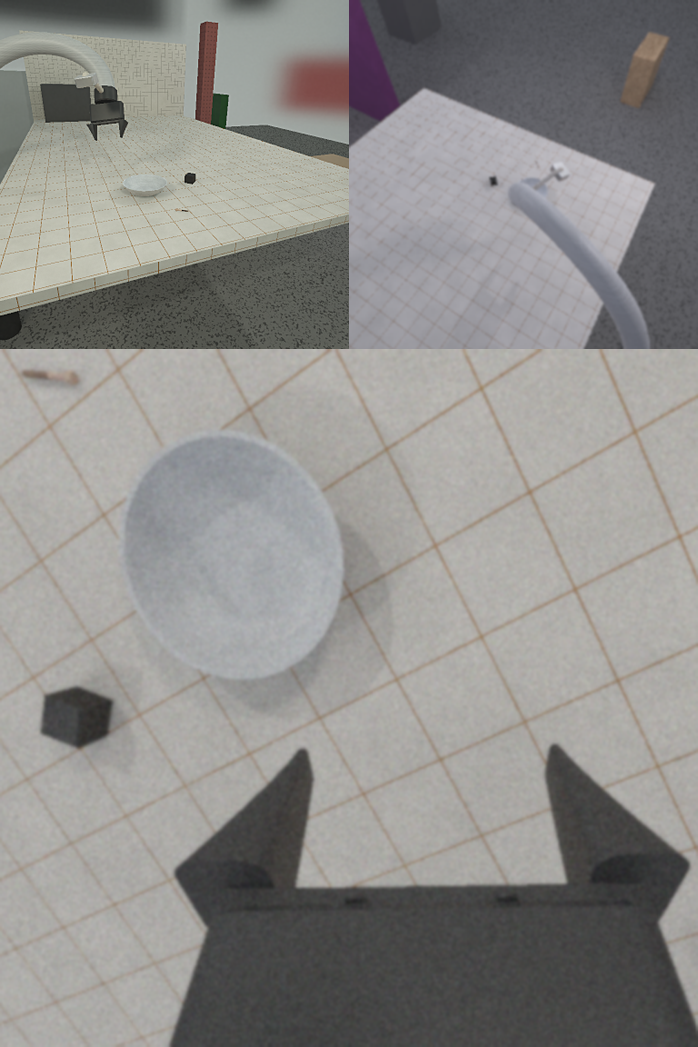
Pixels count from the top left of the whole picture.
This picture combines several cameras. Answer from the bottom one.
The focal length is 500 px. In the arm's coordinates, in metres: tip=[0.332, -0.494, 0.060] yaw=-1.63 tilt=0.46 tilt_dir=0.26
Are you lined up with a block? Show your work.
Block: at (75, 717)
Where the gripper would land: (462, 673)
Offset right in the image ≈ -0.231 m
Offset up in the image ≈ -0.023 m
Image right, in the arm's axes = (cos(yaw), sin(yaw)) = (cos(-1.63), sin(-1.63)) = (-0.059, -0.998)
Image up, in the arm's axes = (-sin(yaw), cos(yaw)) = (0.998, -0.059)
Move = offset right * image right + offset up * image up = -0.231 * (-0.059, -0.998) + (-0.023) * (0.998, -0.059) = (-0.009, 0.232) m
Target = tip + move = (0.332, -0.494) + (-0.009, 0.232) = (0.323, -0.262) m
Distance to move = sqrt((-0.009)^2 + 0.232^2) = 0.232 m
Lined up (within 0.02 m)? 0.232 >= 0.02, so no
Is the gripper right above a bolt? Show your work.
Bolt: at (48, 375)
Where the gripper would land: (462, 673)
Offset right in the image ≈ -0.226 m
Offset up in the image ≈ 0.166 m
Image right, in the arm's axes = (cos(yaw), sin(yaw)) = (cos(-1.63), sin(-1.63)) = (-0.059, -0.998)
Image up, in the arm's axes = (-sin(yaw), cos(yaw)) = (0.998, -0.059)
Move = offset right * image right + offset up * image up = -0.226 * (-0.059, -0.998) + 0.166 * (0.998, -0.059) = (0.179, 0.216) m
Target = tip + move = (0.332, -0.494) + (0.179, 0.216) = (0.511, -0.278) m
Distance to move = sqrt(0.179^2 + 0.216^2) = 0.281 m
Lined up (within 0.02 m)? 0.281 >= 0.02, so no
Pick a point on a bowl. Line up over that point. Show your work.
Bowl: at (231, 553)
Where the gripper would land: (462, 673)
Offset right in the image ≈ -0.130 m
Offset up in the image ≈ 0.069 m
Image right, in the arm's axes = (cos(yaw), sin(yaw)) = (cos(-1.63), sin(-1.63)) = (-0.059, -0.998)
Image up, in the arm's axes = (-sin(yaw), cos(yaw)) = (0.998, -0.059)
Move = offset right * image right + offset up * image up = -0.130 * (-0.059, -0.998) + 0.069 * (0.998, -0.059) = (0.077, 0.126) m
Target = tip + move = (0.332, -0.494) + (0.077, 0.126) = (0.409, -0.368) m
Distance to move = sqrt(0.077^2 + 0.126^2) = 0.148 m
Already lined up (within 0.02 m)? 0.148 >= 0.02, so no
